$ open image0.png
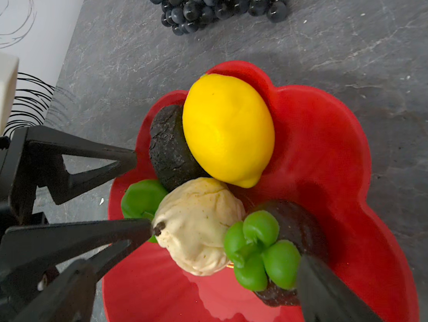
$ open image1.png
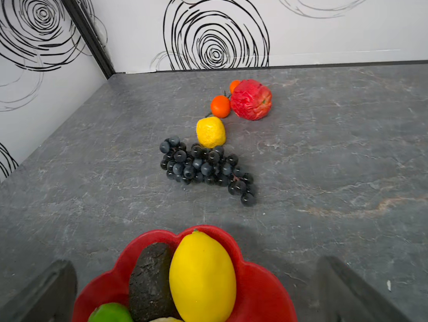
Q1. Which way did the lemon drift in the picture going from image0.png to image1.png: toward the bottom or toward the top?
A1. Toward the bottom

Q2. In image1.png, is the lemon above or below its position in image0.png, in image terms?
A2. Below

